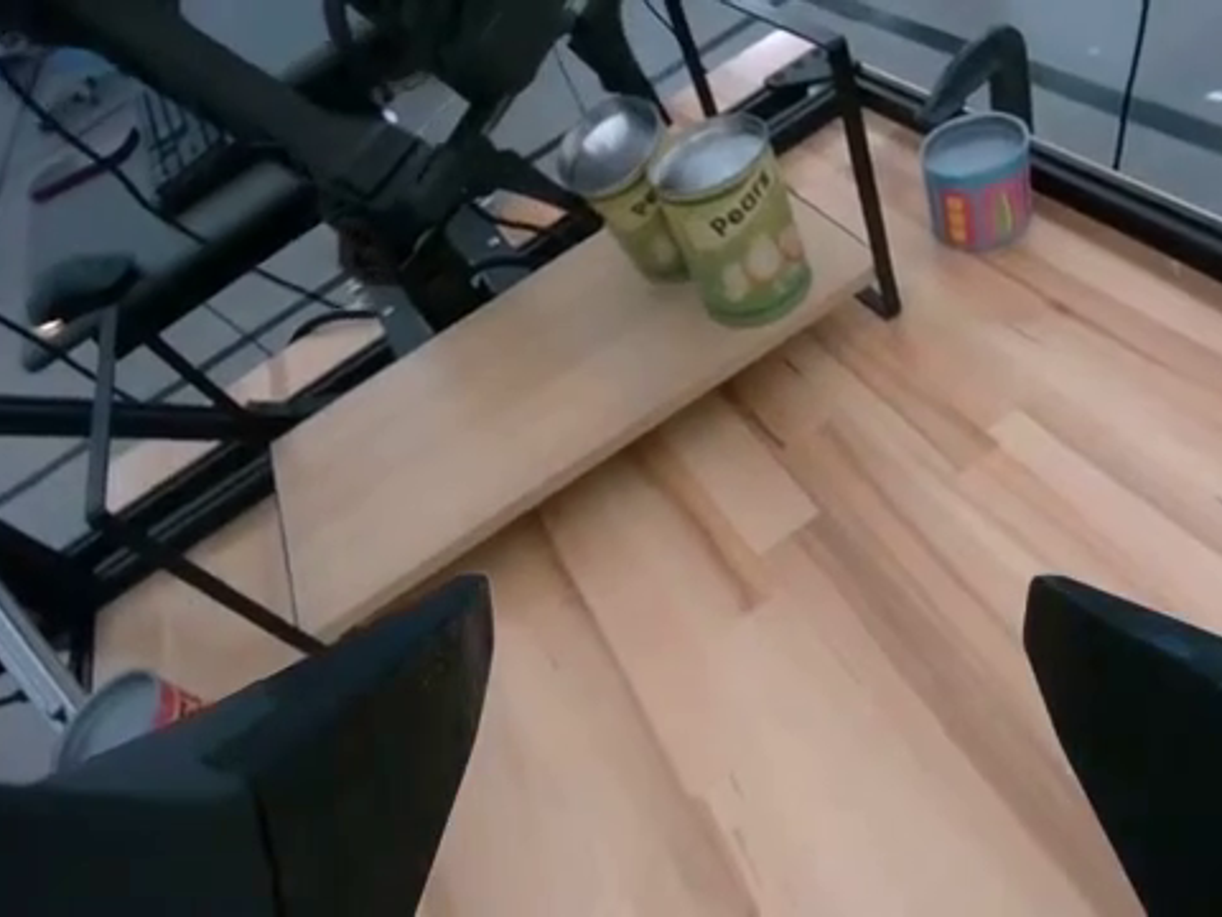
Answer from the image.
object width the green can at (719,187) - 63 mm
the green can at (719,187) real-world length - 113 mm
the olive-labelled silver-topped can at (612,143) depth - 475 mm
